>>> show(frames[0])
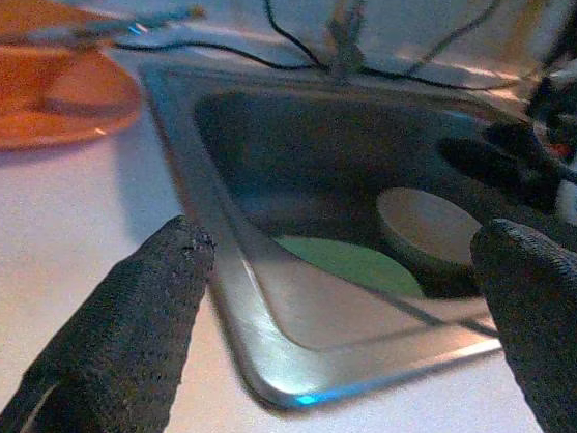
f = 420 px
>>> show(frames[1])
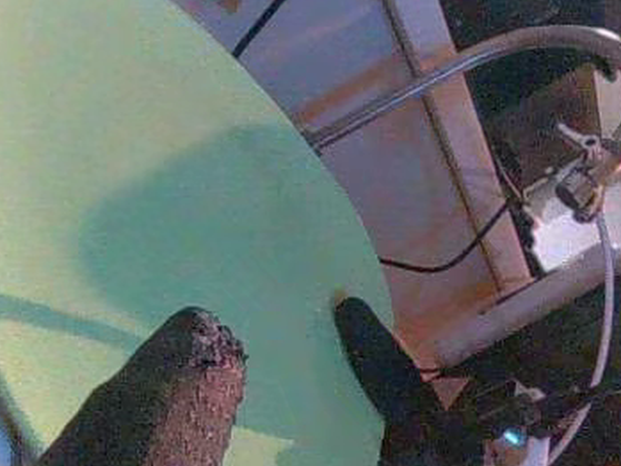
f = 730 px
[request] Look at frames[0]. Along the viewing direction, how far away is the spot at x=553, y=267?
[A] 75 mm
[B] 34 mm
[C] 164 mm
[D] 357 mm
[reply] A
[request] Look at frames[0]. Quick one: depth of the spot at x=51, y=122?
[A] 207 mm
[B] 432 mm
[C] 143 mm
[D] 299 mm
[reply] D
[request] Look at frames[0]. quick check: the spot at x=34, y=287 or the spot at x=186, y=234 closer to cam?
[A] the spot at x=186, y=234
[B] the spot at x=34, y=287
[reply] A
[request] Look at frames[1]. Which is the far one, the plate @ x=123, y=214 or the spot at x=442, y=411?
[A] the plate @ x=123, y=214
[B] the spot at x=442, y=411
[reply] B
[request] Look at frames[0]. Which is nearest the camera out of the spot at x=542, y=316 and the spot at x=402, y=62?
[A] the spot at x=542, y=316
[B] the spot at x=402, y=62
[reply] A
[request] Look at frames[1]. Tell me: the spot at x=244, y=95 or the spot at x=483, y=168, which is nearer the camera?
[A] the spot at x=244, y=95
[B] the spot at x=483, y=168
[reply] A
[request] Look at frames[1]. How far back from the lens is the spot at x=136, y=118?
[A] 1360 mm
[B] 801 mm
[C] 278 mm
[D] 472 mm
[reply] C
